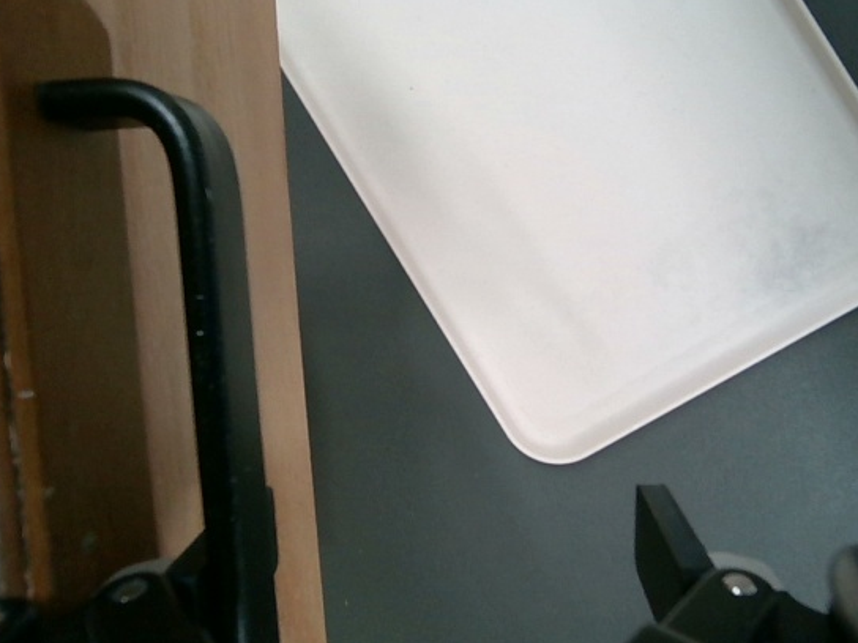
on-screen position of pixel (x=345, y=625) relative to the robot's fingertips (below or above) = below
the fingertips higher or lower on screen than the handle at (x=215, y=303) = lower
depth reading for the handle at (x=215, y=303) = 4.4 in
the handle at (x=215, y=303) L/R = left
